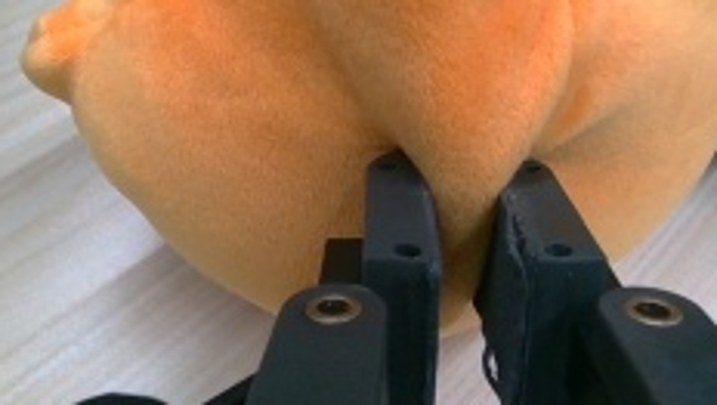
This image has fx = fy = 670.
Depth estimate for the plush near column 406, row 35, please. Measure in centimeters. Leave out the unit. 8.8
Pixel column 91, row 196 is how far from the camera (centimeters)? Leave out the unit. 18.5
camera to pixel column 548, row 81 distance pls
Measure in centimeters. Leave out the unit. 9.0
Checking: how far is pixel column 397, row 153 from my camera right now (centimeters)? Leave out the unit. 10.0
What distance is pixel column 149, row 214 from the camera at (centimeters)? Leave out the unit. 12.2
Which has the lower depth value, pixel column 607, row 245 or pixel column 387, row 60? pixel column 387, row 60
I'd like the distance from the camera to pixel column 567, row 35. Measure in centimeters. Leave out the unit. 9.0
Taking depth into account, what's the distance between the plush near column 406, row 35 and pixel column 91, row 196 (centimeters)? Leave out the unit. 12.7
